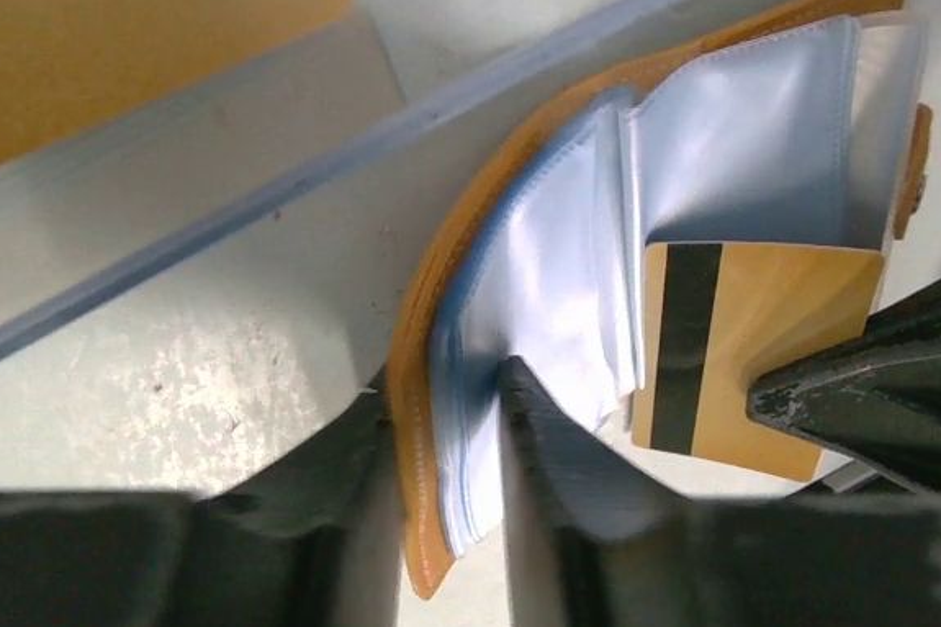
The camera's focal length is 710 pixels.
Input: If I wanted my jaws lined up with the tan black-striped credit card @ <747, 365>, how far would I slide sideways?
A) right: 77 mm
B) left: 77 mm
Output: A
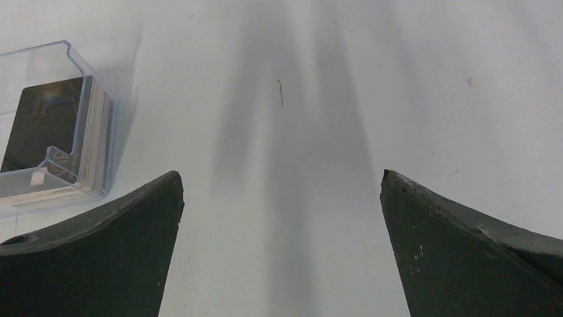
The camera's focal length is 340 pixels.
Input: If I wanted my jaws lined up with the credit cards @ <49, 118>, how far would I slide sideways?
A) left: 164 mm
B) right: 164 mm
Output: A
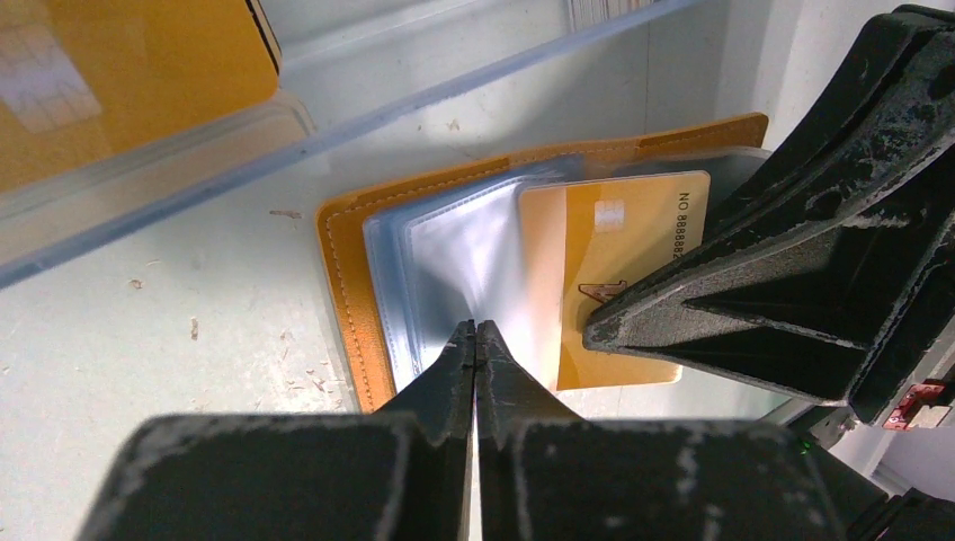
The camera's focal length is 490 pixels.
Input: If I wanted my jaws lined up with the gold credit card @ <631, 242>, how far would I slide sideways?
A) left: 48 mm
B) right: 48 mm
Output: B
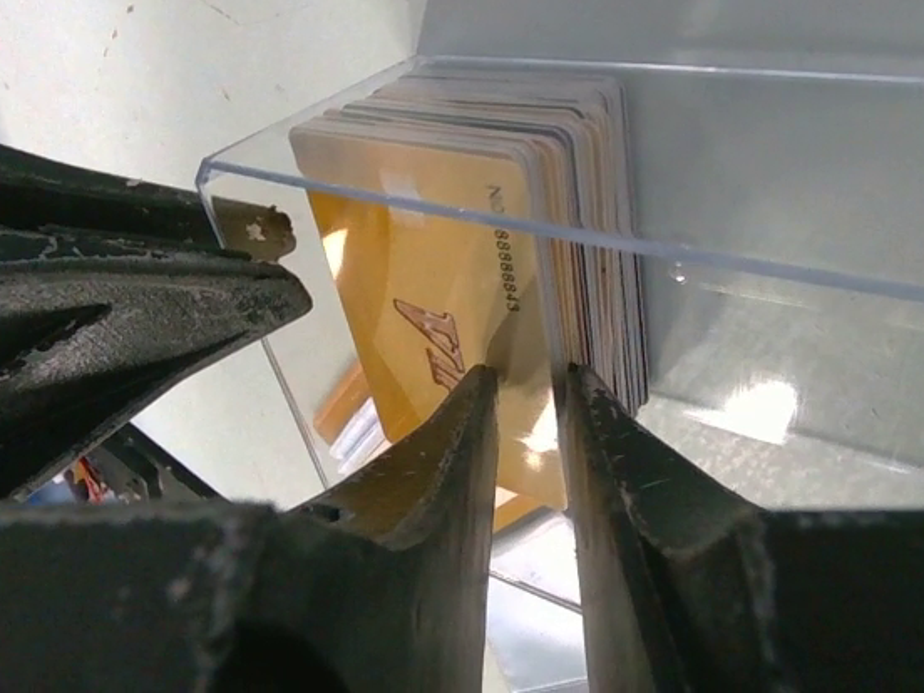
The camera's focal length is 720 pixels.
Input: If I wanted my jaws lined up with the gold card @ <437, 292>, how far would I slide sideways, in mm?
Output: left: 18 mm
